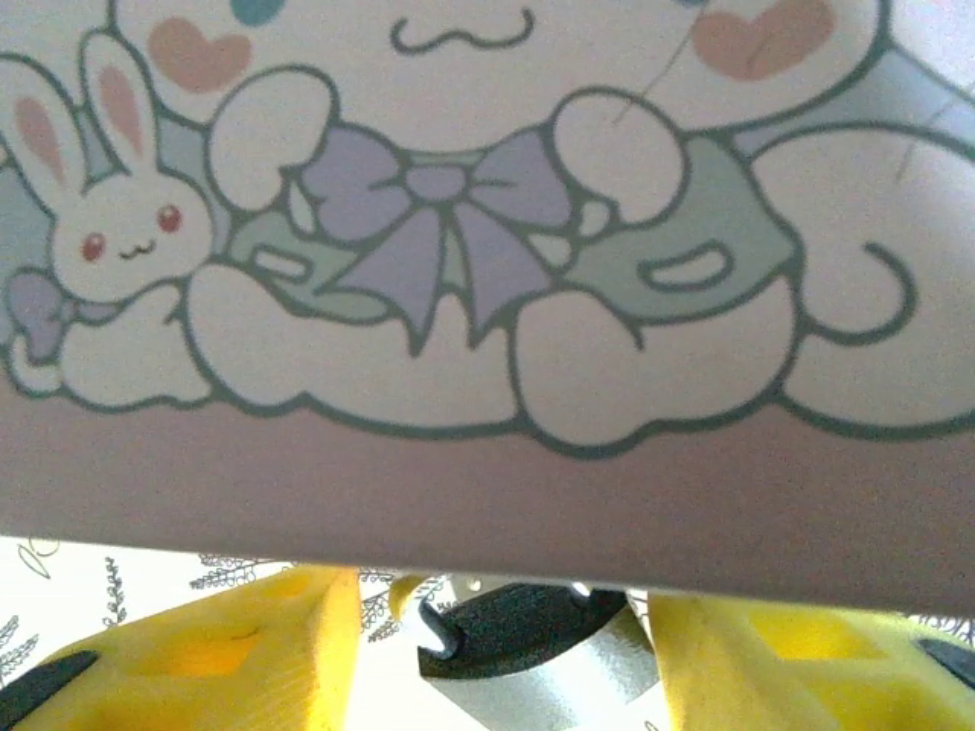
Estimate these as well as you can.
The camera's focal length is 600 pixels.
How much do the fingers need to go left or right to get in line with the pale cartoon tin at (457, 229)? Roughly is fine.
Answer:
left by 4 mm
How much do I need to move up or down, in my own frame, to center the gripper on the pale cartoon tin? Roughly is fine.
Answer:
up by 62 mm
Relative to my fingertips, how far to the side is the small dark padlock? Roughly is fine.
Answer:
right by 2 mm
